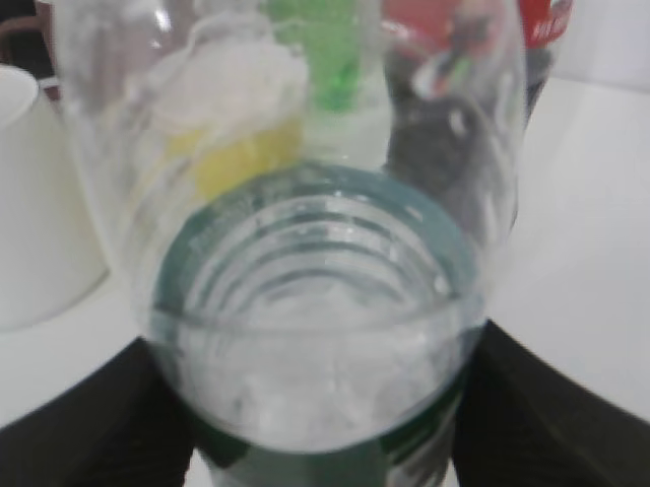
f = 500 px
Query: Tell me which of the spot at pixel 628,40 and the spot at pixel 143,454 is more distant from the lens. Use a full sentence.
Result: Of the spot at pixel 628,40 and the spot at pixel 143,454, the more distant from the viewpoint is the spot at pixel 628,40.
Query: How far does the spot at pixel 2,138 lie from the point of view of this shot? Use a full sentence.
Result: By my estimate, the spot at pixel 2,138 is 19cm from the camera.
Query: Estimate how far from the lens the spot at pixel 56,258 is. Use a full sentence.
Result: Seen from the camera, the spot at pixel 56,258 lies at a depth of 23cm.
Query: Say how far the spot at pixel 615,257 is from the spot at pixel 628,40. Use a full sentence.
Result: The distance of the spot at pixel 615,257 from the spot at pixel 628,40 is about 19cm.
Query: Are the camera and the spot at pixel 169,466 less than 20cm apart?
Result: yes
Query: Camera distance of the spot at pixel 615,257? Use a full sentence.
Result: Seen from the camera, the spot at pixel 615,257 lies at a depth of 24cm.
